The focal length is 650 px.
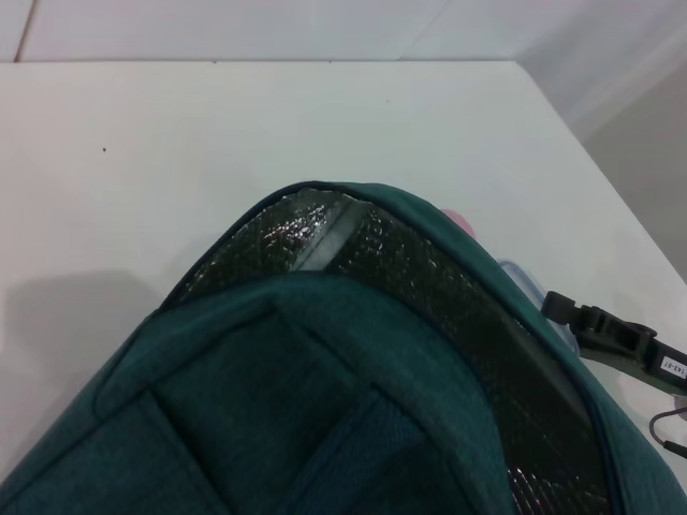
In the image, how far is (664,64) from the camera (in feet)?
4.104

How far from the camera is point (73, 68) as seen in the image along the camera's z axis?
16.62 inches

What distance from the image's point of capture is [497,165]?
0.698 m

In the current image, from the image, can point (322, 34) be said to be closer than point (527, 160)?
Yes

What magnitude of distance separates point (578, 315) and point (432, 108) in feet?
0.897

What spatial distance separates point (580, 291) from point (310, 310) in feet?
1.807

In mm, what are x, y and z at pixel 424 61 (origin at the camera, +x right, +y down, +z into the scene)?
(96, -218, 717)

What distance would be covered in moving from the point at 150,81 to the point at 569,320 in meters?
0.359

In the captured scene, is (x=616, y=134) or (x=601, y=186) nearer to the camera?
(x=601, y=186)

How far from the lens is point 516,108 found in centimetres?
80.5

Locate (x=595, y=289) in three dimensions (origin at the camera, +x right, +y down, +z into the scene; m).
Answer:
(0.267, 0.029, 0.680)

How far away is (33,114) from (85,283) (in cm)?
11.4

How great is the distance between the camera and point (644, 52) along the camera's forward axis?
1.104 m

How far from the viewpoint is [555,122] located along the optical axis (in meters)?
0.855

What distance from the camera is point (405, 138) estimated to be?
0.616 m

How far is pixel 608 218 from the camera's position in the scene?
2.607ft

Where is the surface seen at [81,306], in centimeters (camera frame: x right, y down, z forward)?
(-13.2, 2.4, 34.1)

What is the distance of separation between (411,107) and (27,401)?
1.532 feet

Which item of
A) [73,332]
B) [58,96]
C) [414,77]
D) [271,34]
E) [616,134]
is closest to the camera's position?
[73,332]

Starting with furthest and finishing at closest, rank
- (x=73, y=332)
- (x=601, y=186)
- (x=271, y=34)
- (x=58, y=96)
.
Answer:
(x=601, y=186), (x=271, y=34), (x=58, y=96), (x=73, y=332)

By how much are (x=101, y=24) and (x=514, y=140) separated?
49.5 cm

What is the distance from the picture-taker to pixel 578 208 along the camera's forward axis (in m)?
0.758

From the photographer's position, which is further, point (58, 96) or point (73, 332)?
point (58, 96)
